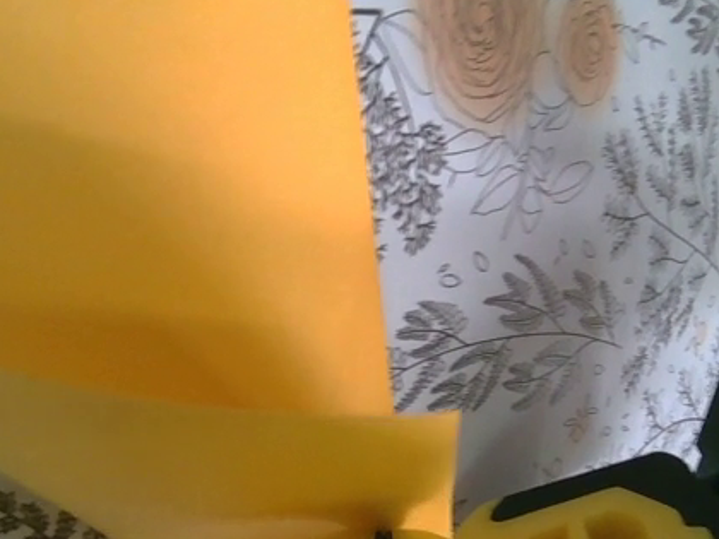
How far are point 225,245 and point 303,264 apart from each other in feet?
0.042

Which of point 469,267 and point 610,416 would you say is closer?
point 469,267

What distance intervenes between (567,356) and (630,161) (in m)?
0.056

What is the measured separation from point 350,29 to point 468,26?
37mm

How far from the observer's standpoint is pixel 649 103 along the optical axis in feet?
0.603

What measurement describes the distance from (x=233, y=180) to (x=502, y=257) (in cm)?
7.5

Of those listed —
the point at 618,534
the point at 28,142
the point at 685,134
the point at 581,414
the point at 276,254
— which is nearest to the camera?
the point at 28,142

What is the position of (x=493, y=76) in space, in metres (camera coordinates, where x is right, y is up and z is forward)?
(0.026, 0.037, 0.131)

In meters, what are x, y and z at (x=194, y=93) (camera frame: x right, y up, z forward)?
(-0.019, 0.020, 0.077)

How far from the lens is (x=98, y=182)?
0.235ft

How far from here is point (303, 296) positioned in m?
0.093

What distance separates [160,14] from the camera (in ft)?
0.243

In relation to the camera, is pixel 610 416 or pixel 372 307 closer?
pixel 372 307

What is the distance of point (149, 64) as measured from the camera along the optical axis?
0.241ft

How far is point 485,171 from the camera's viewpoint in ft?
0.434

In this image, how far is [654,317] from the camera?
0.208 meters

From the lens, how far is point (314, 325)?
9.5cm

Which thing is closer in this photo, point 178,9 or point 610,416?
point 178,9

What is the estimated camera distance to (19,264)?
68 mm

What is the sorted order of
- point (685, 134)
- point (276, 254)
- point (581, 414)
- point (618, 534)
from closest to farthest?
point (276, 254) → point (618, 534) → point (581, 414) → point (685, 134)

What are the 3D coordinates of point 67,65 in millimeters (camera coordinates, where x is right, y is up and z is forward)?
(-29, 20, 68)

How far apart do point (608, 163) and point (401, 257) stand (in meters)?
0.082

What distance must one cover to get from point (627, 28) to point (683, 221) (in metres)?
0.075
